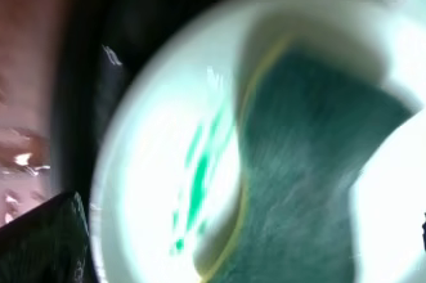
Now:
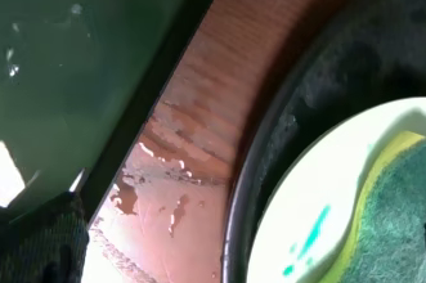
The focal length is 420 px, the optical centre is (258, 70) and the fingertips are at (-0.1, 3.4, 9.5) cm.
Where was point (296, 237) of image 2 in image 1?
[176, 203]
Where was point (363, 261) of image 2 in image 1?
[255, 216]
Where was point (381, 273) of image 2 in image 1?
[279, 224]
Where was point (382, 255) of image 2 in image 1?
[275, 202]
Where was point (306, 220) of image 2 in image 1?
[182, 176]
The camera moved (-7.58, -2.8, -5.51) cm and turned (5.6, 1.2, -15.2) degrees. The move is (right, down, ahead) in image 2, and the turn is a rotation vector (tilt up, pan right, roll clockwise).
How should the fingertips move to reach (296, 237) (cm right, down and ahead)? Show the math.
Same point in image 1: (176, 203)
Lens distortion: small
Without the rotation = (176, 203) rotated by (-5.6, -1.2, 15.2) degrees = (125, 221)
Parallax in x = 125 - 296 = -171 px
Pixels from centre = 125 - 258 = -133 px
Depth = (focal length · move right - pixels from centre · move ahead) / parallax = (420 · (-7.58) - (-133) · (-5.51)) / (-171) = (-3183.6 - 732.83) / (-171) = -3916.43 / (-171) = 22.9 cm
Right of the camera = (x - centre x) · depth / focal length = (296 - 258) · 22.9 / 420 = 2.1 cm
Down from the camera = (y - centre y) · depth / focal length = (237 - 70) · 22.9 / 420 = 9.1 cm
Offset = (right, down, depth) - fingertips = (2.1, 9.1, 22.9) - (-0.1, 3.4, 9.5) = (2.2, 5.7, 13.4) cm
Between the fingers? no
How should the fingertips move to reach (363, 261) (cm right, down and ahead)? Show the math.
Same point in image 1: (255, 216)
Lens distortion: small
Without the rotation = (255, 216) rotated by (-5.6, -1.2, 15.2) degrees = (201, 256)
Parallax in x = 201 - 363 = -162 px
Pixels from centre = 201 - 258 = -57 px
Depth = (focal length · move right - pixels from centre · move ahead) / parallax = (420 · (-7.58) - (-57) · (-5.51)) / (-162) = (-3183.6 - 314.07) / (-162) = -3497.67 / (-162) = 21.6 cm
Right of the camera ≈ 5.5 cm
Down from the camera ≈ 9.9 cm
Offset = (right, down, depth) - fingertips = (5.5, 9.9, 21.6) - (-0.1, 3.4, 9.5) = (5.6, 6.5, 12.1) cm
Between the fingers? no
